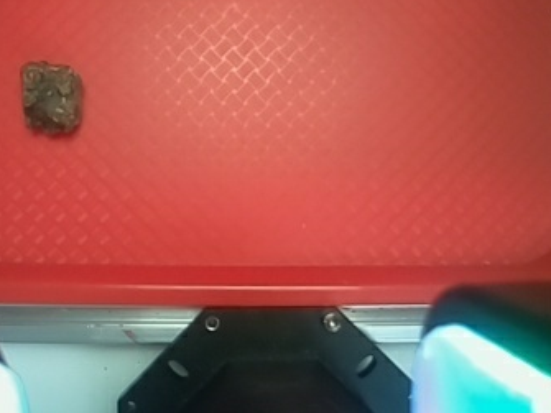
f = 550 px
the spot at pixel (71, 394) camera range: 275 mm
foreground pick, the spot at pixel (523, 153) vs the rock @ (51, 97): the rock @ (51, 97)
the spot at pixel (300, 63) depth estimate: 284 mm
